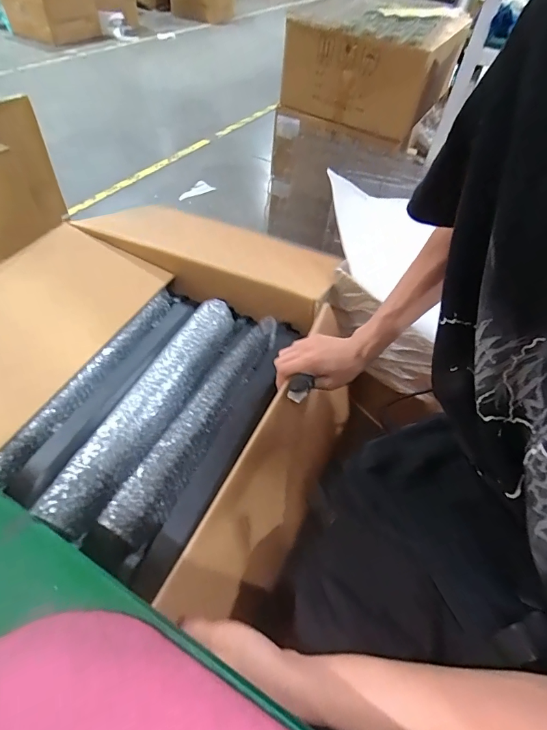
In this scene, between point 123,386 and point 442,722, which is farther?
point 123,386

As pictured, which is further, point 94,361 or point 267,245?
point 267,245

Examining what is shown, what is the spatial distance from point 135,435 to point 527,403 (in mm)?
469

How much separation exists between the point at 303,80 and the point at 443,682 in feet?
5.068

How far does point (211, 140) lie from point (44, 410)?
2.177 m

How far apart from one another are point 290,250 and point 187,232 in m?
0.248

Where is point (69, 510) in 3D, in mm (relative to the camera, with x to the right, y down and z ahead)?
(-248, 177, 472)

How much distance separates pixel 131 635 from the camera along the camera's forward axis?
165 millimetres

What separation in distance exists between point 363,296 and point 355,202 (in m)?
0.252

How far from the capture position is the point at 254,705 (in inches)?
6.03

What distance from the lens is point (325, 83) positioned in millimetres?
1268

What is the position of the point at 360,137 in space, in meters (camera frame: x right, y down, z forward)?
(0.295, -0.770, 1.313)

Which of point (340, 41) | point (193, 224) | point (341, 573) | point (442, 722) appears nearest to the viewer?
point (442, 722)

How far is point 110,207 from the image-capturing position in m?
1.892

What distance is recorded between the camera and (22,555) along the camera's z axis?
0.185m

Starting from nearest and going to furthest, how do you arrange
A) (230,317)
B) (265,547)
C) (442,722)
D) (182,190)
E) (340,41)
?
(442,722) < (265,547) < (230,317) < (340,41) < (182,190)

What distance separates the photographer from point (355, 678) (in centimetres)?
29.8

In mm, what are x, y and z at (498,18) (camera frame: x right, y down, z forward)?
(583, -897, 1005)

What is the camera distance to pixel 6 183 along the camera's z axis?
123.5cm

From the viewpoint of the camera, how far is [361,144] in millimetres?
1315

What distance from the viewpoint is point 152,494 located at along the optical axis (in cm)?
49.3

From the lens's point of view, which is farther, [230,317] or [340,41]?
[340,41]

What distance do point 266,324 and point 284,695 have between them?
1.715 feet
